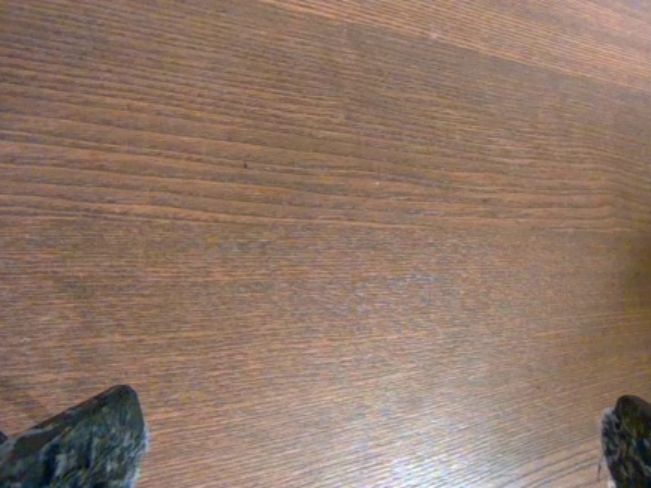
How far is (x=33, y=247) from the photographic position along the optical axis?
0.601ft

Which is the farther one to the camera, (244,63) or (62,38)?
(244,63)

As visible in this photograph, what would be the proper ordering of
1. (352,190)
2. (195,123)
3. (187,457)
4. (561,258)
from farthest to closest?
(561,258) > (352,190) > (195,123) > (187,457)

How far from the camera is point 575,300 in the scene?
279 mm

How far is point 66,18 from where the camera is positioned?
0.652 feet

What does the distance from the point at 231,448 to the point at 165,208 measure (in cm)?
9.8

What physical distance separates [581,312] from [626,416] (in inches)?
8.64

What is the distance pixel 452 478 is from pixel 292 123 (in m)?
0.186

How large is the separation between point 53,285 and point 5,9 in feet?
0.335

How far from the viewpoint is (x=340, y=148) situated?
23.4 cm

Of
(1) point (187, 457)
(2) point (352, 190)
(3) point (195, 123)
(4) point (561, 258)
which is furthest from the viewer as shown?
(4) point (561, 258)

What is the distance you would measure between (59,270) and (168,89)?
0.271ft

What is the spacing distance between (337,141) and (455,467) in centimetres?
16.9

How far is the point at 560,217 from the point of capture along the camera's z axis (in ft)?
0.933

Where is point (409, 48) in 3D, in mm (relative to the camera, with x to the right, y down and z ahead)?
(46, -106, 259)

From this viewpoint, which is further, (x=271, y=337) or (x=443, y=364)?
(x=443, y=364)

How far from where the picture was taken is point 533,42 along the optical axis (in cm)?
29.9

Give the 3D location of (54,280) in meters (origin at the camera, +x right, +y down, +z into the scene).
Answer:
(-0.095, 0.013, 0.184)

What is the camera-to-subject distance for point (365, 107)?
24.3 centimetres

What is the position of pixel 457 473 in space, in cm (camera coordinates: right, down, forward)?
(6.5, 11.3, 23.1)

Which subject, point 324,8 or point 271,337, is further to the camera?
point 324,8

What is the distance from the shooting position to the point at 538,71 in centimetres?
29.6

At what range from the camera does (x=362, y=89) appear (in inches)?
9.61
